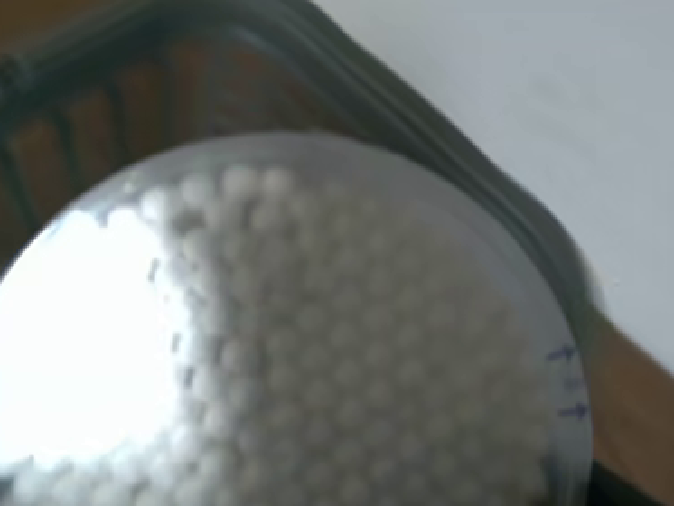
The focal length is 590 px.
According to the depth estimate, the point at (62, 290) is 7 centimetres from the camera.
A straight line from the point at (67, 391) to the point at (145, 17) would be 31 centimetres long.
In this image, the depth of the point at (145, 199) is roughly 8 centimetres.
